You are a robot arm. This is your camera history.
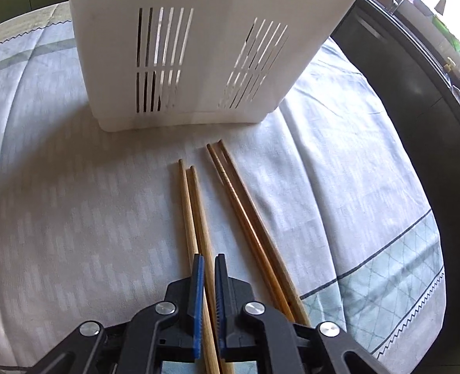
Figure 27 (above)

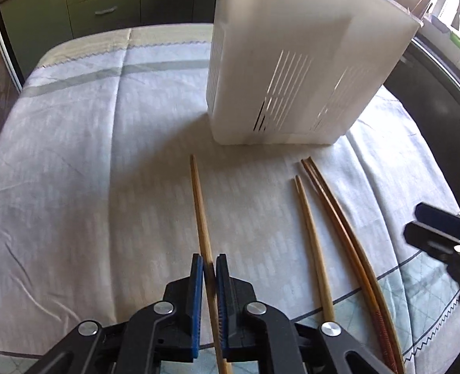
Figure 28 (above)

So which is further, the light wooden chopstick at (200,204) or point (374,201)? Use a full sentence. Between point (374,201) and the light wooden chopstick at (200,204), the one that lies farther from the camera is point (374,201).
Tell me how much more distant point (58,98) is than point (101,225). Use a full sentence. With point (101,225) set to zero depth, point (58,98) sits at 5.5 cm.
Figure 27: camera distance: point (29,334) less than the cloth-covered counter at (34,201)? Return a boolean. True
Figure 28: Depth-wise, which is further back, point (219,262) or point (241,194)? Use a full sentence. Out of point (219,262) and point (241,194), the one further from the camera is point (241,194).
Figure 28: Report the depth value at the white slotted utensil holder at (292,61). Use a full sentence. Looking through the camera, the white slotted utensil holder at (292,61) is about 12.8 cm away.
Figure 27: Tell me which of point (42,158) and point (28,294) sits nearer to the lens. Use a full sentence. Between point (42,158) and point (28,294), the lens is nearest to point (28,294).
